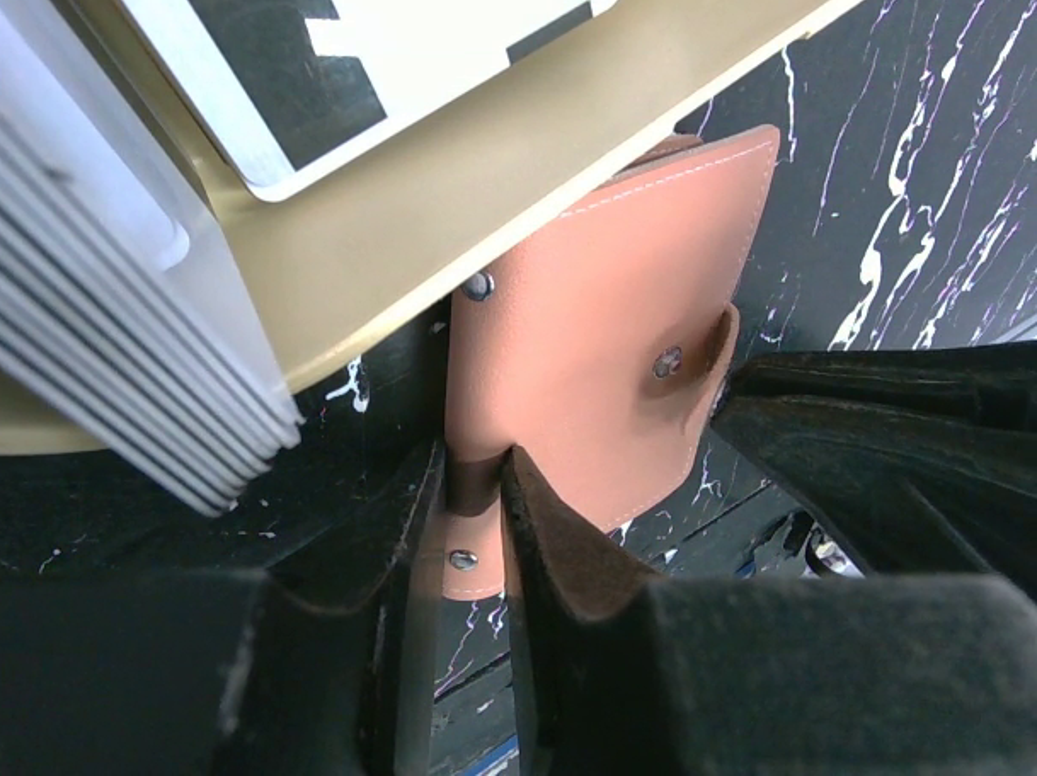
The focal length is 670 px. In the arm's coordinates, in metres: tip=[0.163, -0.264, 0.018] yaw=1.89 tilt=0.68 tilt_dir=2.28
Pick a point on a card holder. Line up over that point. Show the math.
Card holder: pixel (591, 337)
Going straight down, the gripper lands at: (471, 457)
Gap right in the picture: about 0.021 m
Gap up in the picture: about 0.030 m
Picture right, in the arm's axes = (cos(yaw), sin(yaw)) = (cos(1.89), sin(1.89)) = (-0.314, 0.949)
Picture up, in the arm's axes = (-sin(yaw), cos(yaw)) = (-0.949, -0.314)
Move = gap right * picture right + gap up * picture up = 0.021 * (-0.314, 0.949) + 0.030 * (-0.949, -0.314) = (-0.035, 0.011) m
New position = tip + move = (0.163, -0.264) + (-0.035, 0.011) = (0.128, -0.253) m
Length of the move = sqrt((-0.035)^2 + 0.011^2) = 0.037 m
Lined up before moving (within 0.02 m)? 0.037 >= 0.02, so no
